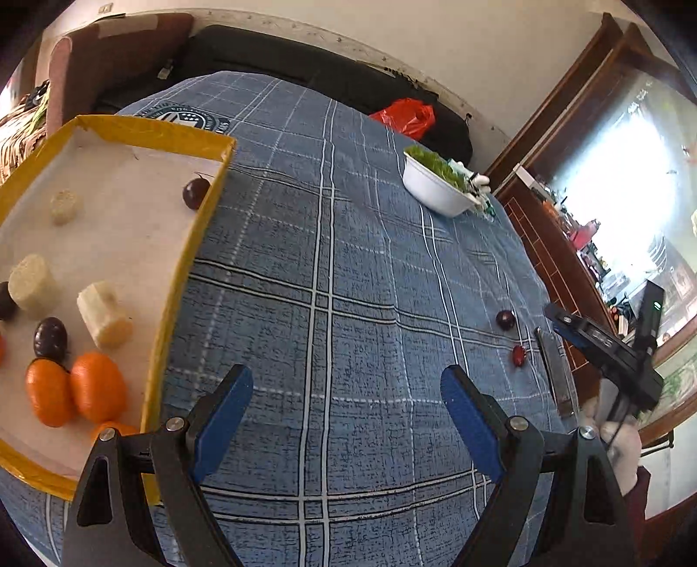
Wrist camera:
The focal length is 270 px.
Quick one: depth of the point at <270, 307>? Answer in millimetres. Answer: 195 millimetres.
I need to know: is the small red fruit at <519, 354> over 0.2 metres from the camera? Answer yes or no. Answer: Yes.
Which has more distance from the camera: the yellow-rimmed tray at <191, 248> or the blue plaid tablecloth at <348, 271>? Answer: The blue plaid tablecloth.
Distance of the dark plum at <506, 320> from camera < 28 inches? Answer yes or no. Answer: Yes.
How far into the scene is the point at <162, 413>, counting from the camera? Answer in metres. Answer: 0.117 metres.
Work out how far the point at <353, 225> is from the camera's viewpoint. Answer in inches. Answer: 11.6 inches.
